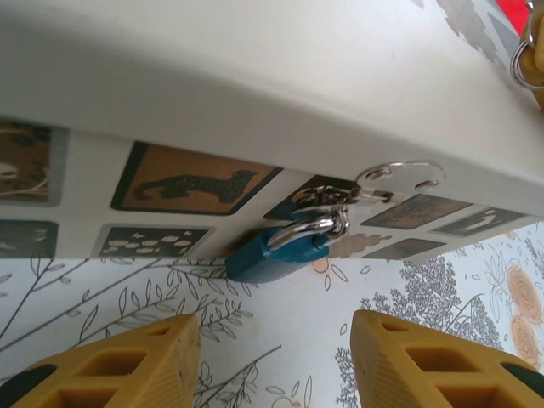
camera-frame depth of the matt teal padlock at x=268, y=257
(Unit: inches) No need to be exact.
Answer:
4
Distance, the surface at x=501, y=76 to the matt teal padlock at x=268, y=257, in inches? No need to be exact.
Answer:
4
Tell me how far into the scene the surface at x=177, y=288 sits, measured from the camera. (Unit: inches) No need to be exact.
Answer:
4
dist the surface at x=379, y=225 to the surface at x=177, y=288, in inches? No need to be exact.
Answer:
3
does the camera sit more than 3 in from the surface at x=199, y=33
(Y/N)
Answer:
N
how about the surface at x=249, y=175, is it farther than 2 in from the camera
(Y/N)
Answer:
Y
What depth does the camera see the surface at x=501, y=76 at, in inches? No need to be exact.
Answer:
4
